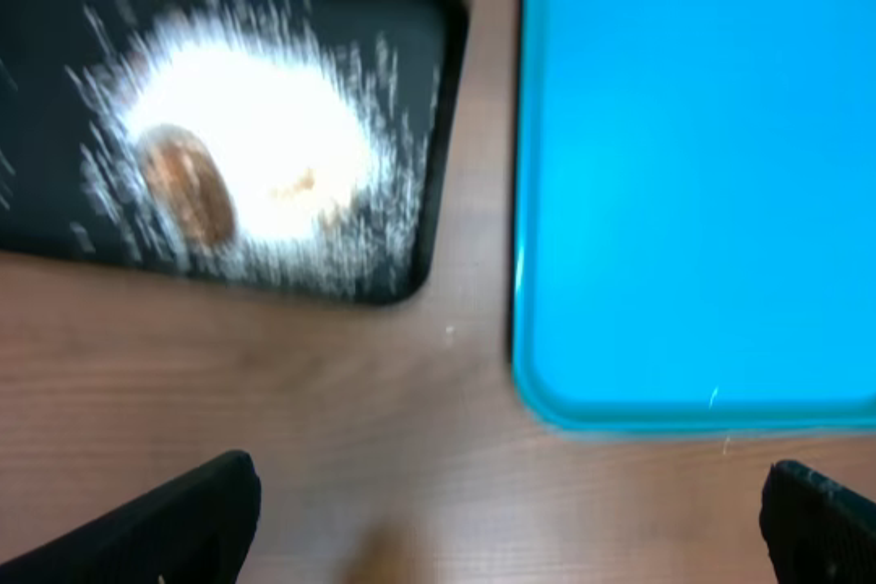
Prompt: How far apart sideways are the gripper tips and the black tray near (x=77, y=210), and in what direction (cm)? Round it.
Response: 23 left

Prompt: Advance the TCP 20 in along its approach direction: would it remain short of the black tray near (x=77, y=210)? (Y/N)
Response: N

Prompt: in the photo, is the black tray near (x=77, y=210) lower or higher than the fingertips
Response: higher

